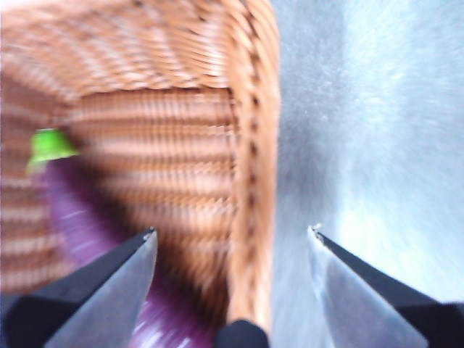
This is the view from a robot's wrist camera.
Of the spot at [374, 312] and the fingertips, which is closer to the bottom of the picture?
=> the spot at [374, 312]
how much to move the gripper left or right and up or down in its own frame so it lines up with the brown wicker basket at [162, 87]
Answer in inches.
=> 1.8 inches left, then 1.9 inches up
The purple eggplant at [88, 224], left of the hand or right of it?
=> left
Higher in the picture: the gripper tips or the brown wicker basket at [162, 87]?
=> the brown wicker basket at [162, 87]
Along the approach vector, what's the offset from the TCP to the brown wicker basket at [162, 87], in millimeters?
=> 90 millimeters
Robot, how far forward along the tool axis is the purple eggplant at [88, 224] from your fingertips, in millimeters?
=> 35 millimeters
